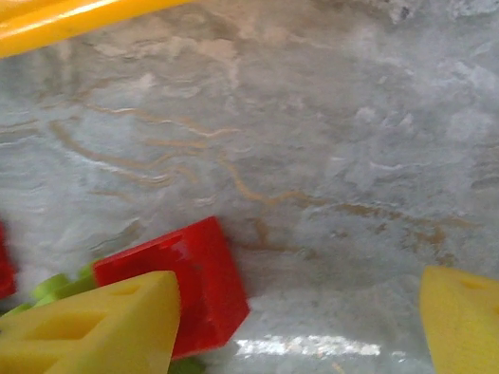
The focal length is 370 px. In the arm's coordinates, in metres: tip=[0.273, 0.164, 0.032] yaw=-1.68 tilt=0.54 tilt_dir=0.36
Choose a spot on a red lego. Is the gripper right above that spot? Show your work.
Red lego: at (194, 251)
Going straight down, the gripper lands at: (315, 265)
Gap right in the picture ≈ -0.027 m
Gap up in the picture ≈ 0.009 m
Picture right, in the arm's axes = (cos(yaw), sin(yaw)) = (cos(-1.68), sin(-1.68)) = (-0.109, -0.994)
Picture up, in the arm's axes = (-sin(yaw), cos(yaw)) = (0.994, -0.109)
Move = gap right × picture right + gap up × picture up = -0.027 × (-0.109, -0.994) + 0.009 × (0.994, -0.109) = (0.012, 0.026) m
Goal = tip + move = (0.273, 0.164) + (0.012, 0.026) = (0.285, 0.190) m
Length of the move = √(0.012² + 0.026²) = 0.029 m
Lined up (within 0.02 m)? 0.029 ≥ 0.02, so no
